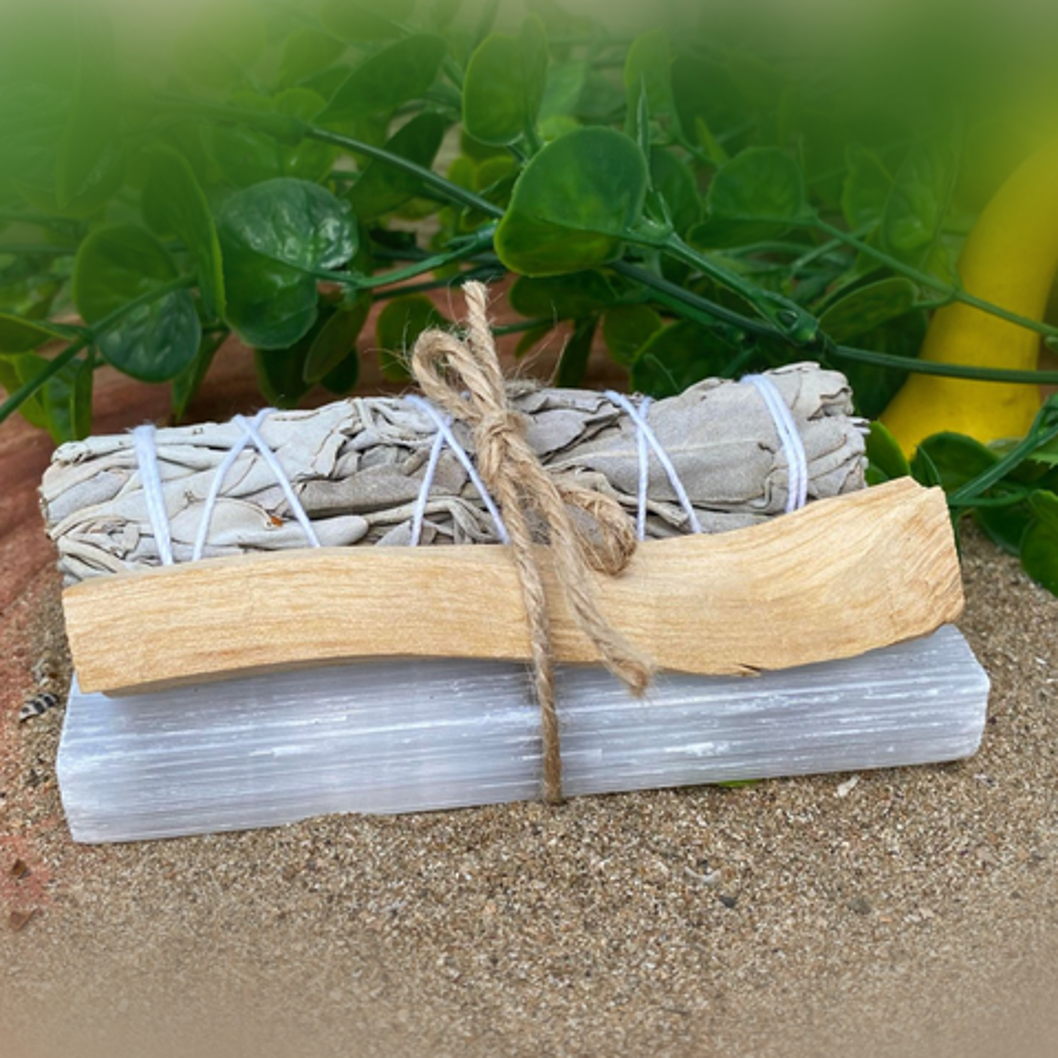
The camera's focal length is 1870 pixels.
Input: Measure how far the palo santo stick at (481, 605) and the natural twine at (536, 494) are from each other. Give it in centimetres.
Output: Approx. 1.4 cm.
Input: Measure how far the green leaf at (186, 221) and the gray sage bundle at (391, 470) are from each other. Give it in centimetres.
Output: Approx. 5.4 cm.
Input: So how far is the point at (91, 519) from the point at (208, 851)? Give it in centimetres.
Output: Approx. 4.2 cm.
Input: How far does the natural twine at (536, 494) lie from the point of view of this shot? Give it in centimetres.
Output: Approx. 21.3 cm.
